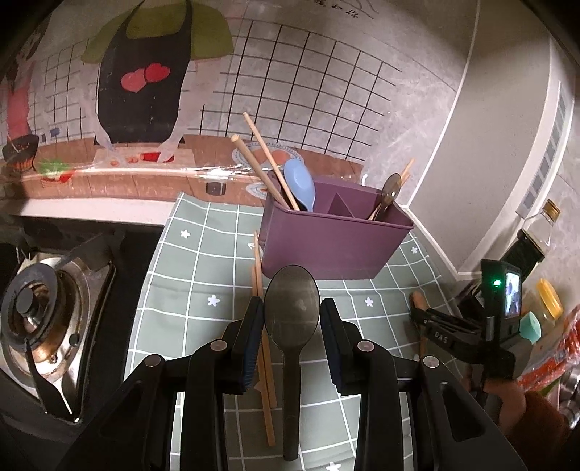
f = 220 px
If the robot collected items in top-down order as shown in the photo, which of the blue spoon located at (297, 175) or the dark spoon located at (293, 296) would be collected earlier?

the blue spoon

If you index the photo as a matrix with rows counted from the top, does the dark spoon located at (293, 296) sit in a later row than the blue spoon located at (297, 175)?

yes

